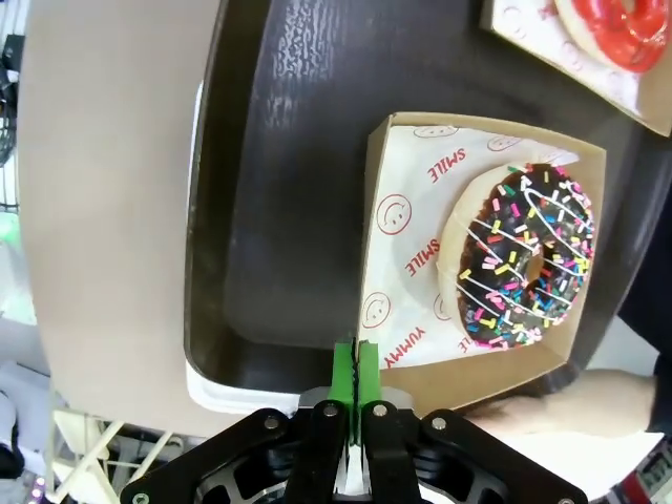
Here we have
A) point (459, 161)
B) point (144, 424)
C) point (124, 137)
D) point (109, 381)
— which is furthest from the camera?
point (144, 424)

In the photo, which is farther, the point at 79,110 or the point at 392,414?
the point at 79,110

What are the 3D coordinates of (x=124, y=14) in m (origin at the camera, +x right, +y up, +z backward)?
(-0.223, 0.259, -0.295)

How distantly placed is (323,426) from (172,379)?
0.499 metres

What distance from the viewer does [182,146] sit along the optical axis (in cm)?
37.1

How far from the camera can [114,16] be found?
0.964 ft

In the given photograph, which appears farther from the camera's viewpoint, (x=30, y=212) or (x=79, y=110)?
(x=30, y=212)

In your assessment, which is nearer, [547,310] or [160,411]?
[547,310]

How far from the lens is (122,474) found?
154.2 cm

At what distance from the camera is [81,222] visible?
1.283ft

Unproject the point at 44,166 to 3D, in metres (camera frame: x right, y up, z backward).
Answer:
(-0.351, 0.114, -0.352)

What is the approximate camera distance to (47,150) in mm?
345

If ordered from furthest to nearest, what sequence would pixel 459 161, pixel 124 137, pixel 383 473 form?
pixel 124 137
pixel 459 161
pixel 383 473

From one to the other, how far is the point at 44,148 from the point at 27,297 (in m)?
0.395

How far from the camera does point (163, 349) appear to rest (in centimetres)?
48.6

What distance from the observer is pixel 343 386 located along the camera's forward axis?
11.6cm

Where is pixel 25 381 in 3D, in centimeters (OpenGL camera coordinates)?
(-164.5, -63.5, -145.8)

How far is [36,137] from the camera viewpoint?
335 mm

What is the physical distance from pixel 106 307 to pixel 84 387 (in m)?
0.191

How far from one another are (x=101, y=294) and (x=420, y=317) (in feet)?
1.441

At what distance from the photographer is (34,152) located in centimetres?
34.3

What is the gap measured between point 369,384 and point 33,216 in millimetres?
487

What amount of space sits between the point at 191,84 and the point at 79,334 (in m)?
0.385
